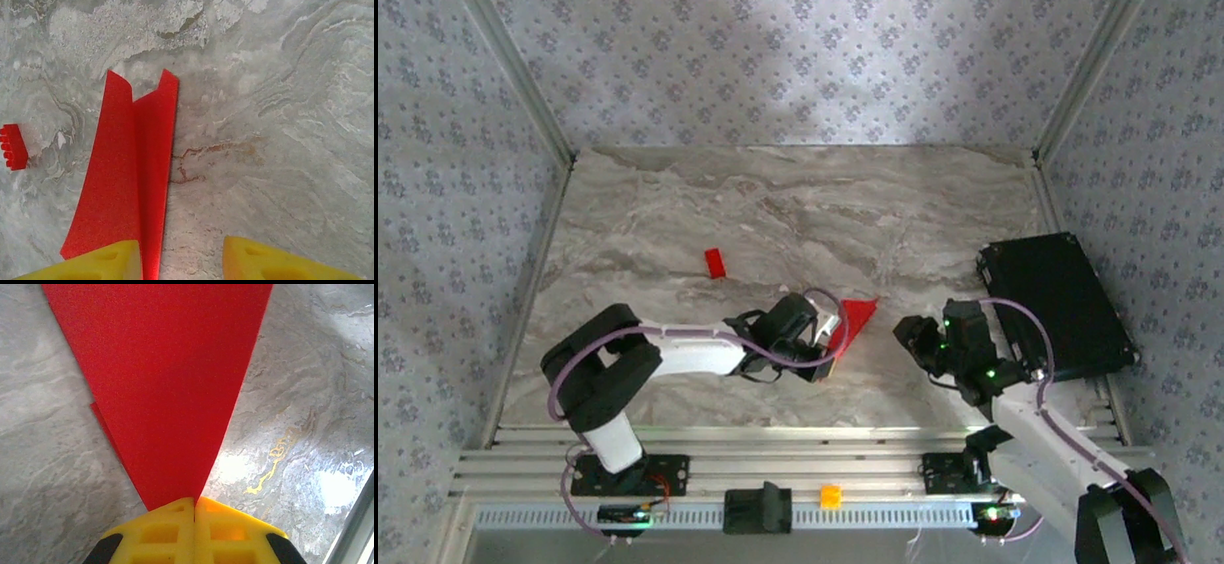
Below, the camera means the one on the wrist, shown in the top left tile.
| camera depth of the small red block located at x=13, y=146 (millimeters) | 415 |
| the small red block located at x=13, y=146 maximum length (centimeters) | 7.1 |
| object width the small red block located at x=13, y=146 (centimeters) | 3.1 |
